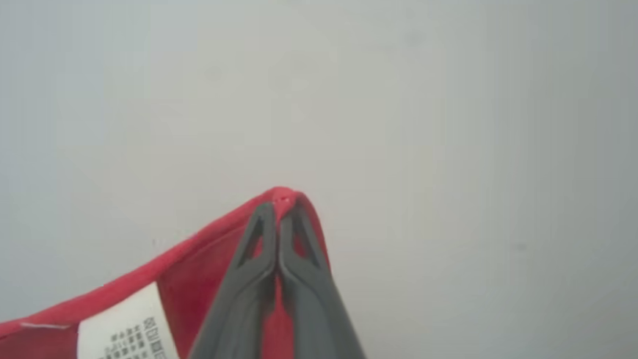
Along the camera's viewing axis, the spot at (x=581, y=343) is 531 mm out.
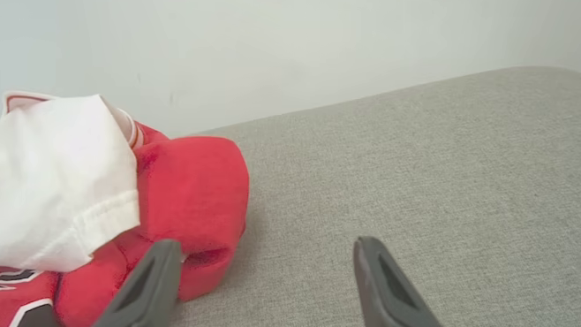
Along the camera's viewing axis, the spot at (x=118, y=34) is 607 mm out.
